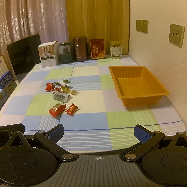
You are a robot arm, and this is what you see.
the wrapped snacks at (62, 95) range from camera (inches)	18
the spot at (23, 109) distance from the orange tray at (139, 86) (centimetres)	58
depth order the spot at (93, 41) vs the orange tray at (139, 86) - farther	spot at (93, 41)
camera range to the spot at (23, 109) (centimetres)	43
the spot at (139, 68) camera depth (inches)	22
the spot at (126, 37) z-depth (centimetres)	81
